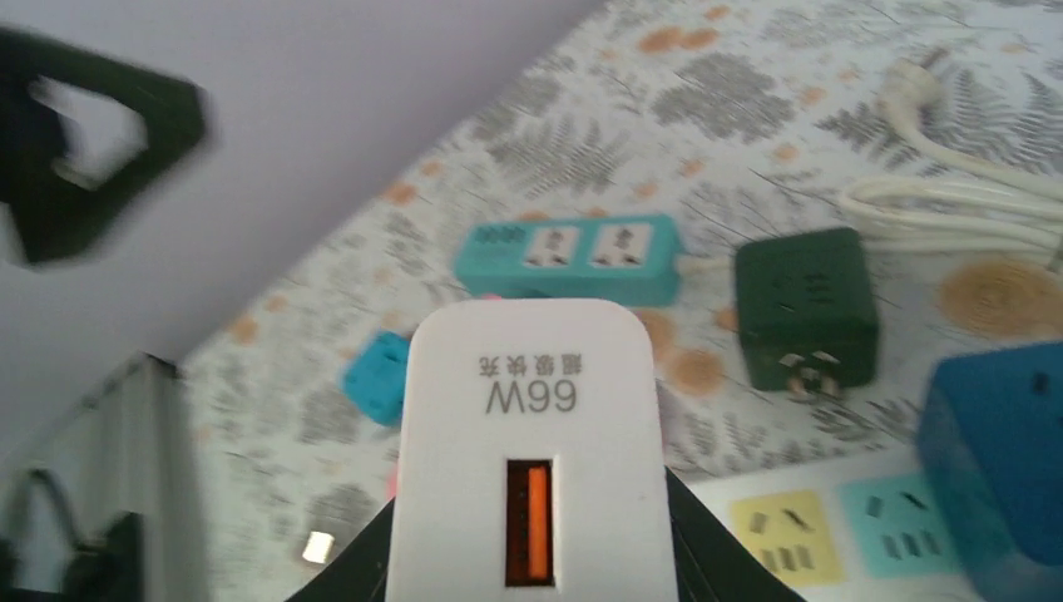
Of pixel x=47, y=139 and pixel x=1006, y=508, pixel x=47, y=139 is higher.
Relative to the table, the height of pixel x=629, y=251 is 3.0 cm.
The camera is 27.0 cm above the table.
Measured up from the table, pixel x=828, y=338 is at 5.0 cm.
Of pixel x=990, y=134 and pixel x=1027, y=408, pixel x=990, y=134 is lower.
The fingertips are 18.2 cm off the table.
